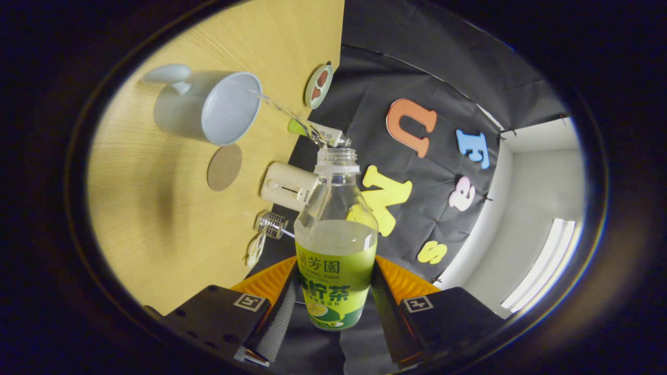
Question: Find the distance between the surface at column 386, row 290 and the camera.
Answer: 8.5 cm

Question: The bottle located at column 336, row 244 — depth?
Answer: 9.6 cm

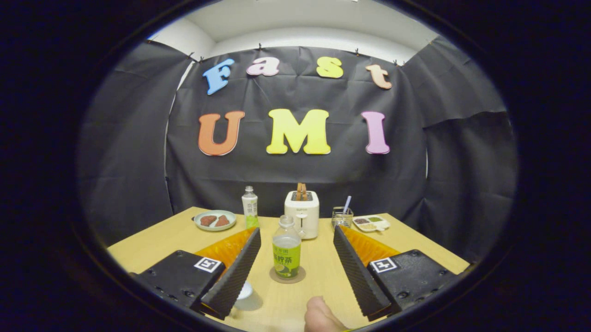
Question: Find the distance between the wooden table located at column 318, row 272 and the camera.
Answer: 28.8 cm

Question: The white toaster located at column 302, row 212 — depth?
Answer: 46.0 cm

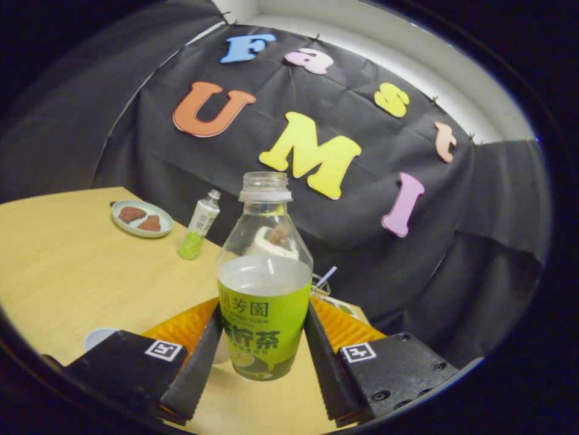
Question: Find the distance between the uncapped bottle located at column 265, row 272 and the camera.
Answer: 9.9 cm

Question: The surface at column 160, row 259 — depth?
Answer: 32.5 cm

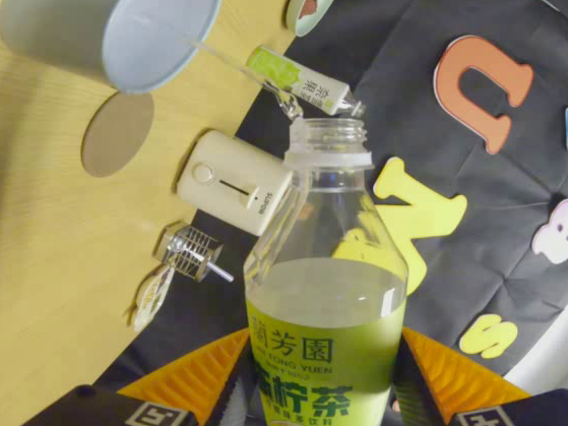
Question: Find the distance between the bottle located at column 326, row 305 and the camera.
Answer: 9.5 cm

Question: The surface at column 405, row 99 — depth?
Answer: 68.7 cm

